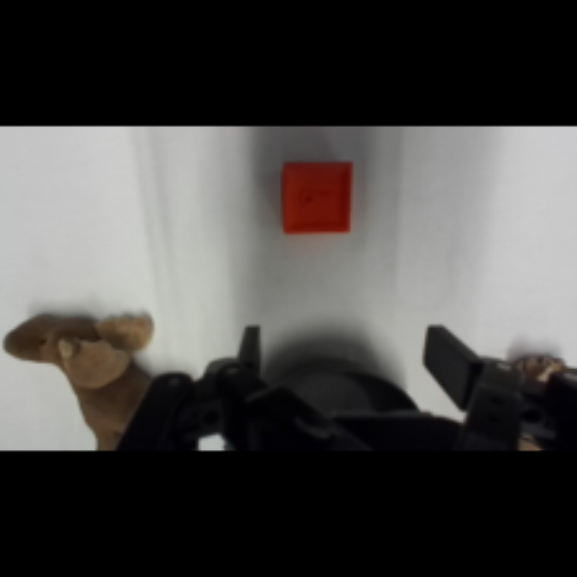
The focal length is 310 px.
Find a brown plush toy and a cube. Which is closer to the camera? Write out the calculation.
Brown plush toy: at (91, 361), depth ≈ 28.4 cm
Cube: at (318, 197), depth ≈ 25.6 cm
Comparison: 25.6 < 28.4
Closer: cube
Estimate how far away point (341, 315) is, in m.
0.33
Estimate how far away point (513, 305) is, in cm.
33.1
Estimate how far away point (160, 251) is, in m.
0.31
